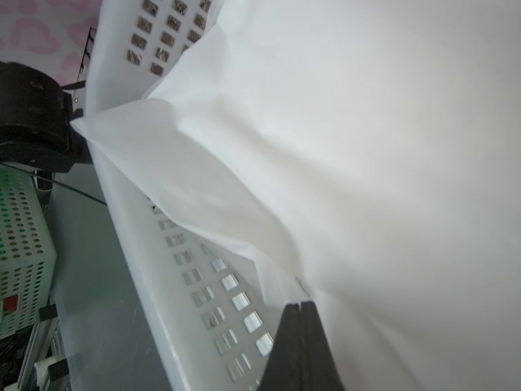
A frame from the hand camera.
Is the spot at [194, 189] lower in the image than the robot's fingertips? no
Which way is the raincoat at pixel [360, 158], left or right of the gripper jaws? right
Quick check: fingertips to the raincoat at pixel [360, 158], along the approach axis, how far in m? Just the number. 0.049
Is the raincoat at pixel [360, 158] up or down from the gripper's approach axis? up
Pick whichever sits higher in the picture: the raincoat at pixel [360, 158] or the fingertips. the raincoat at pixel [360, 158]
